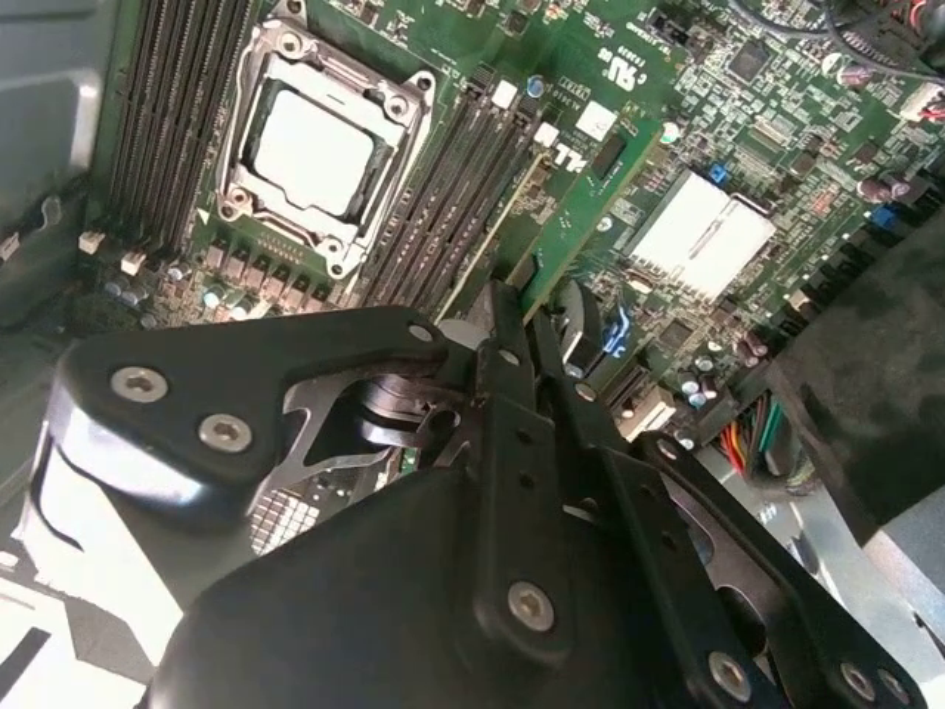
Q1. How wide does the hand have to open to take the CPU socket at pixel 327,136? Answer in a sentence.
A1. I'd put it at 3.0 inches.

